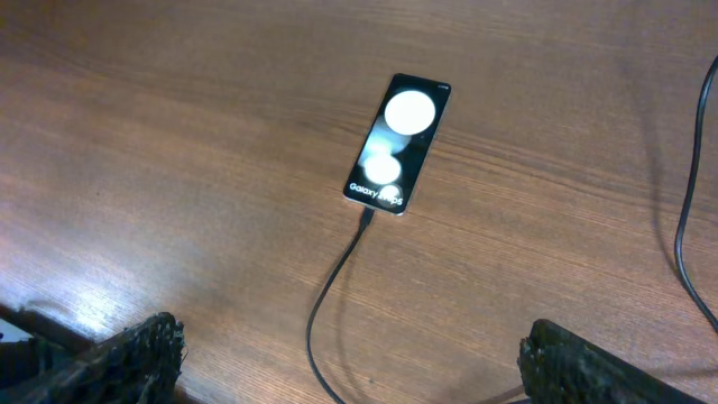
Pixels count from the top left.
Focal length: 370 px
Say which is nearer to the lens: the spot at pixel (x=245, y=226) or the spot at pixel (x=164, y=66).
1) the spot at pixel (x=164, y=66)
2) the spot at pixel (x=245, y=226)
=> 2
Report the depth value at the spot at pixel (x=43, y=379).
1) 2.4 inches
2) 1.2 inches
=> 1
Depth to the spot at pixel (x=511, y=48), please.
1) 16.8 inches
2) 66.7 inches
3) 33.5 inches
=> 1
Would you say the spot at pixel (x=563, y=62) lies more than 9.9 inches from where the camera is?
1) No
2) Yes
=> 2
